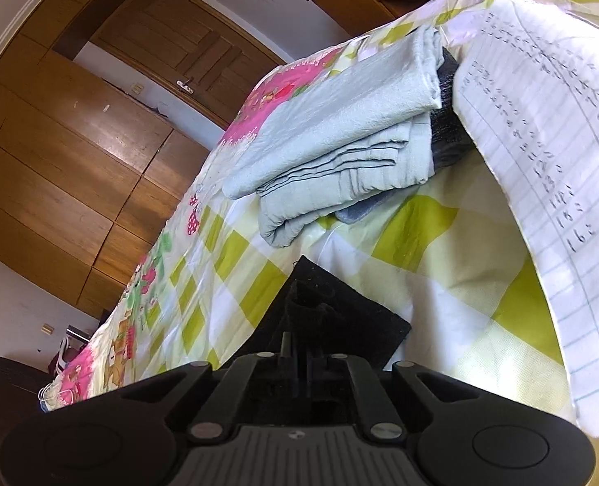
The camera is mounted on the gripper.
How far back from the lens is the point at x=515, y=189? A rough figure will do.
10 cm

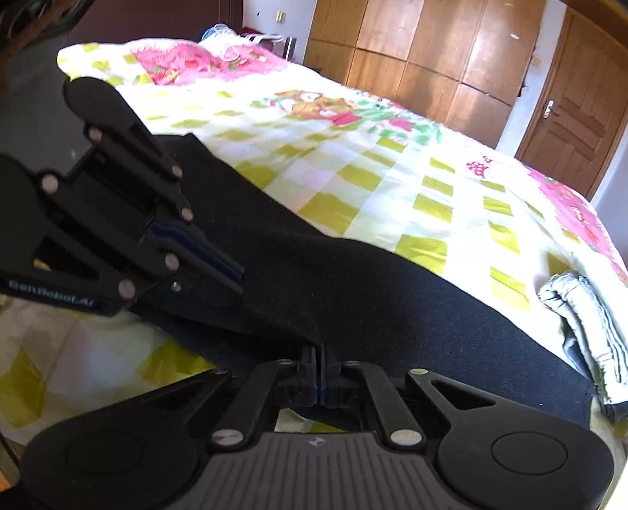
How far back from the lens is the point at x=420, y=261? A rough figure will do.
30 cm

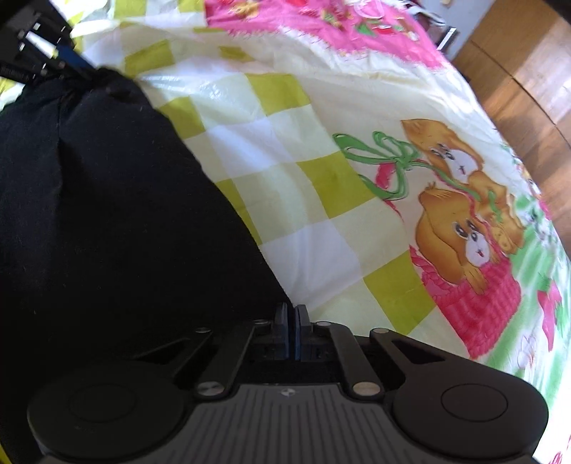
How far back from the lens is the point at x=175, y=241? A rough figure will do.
15 cm

